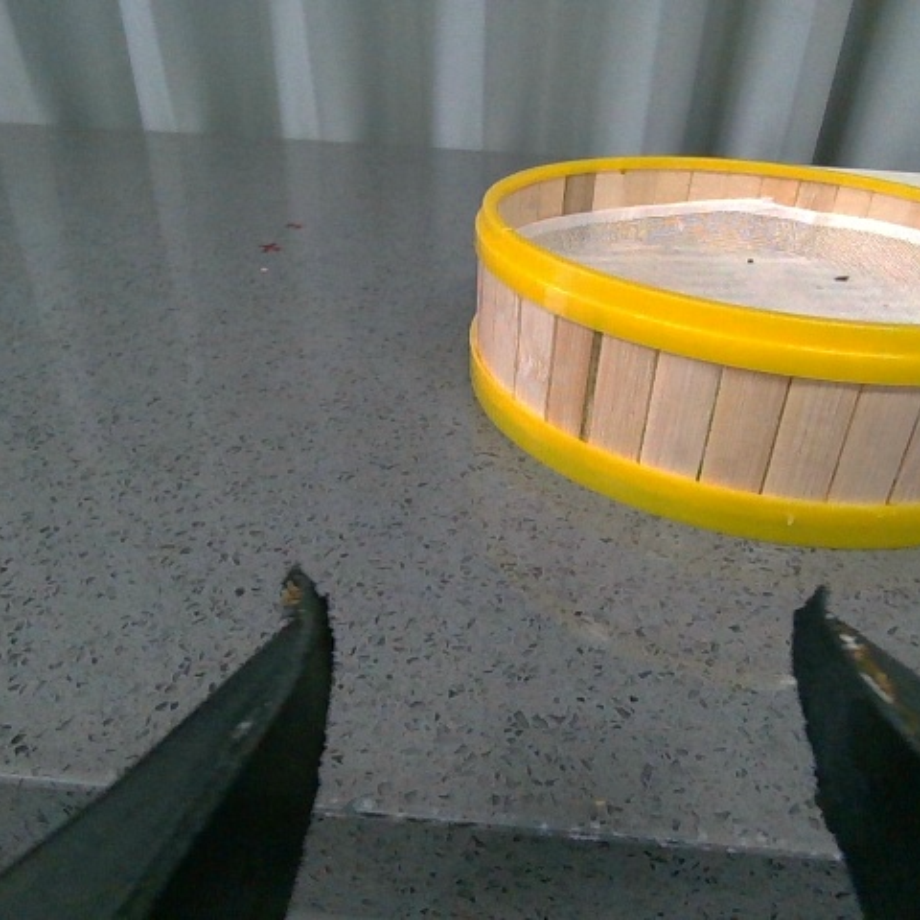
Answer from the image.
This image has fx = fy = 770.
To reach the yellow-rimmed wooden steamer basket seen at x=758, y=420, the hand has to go right.
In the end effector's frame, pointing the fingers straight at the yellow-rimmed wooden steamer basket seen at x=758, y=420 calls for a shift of 6.4 centimetres right and 2.1 centimetres down.
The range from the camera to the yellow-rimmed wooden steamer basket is 20.5 centimetres.
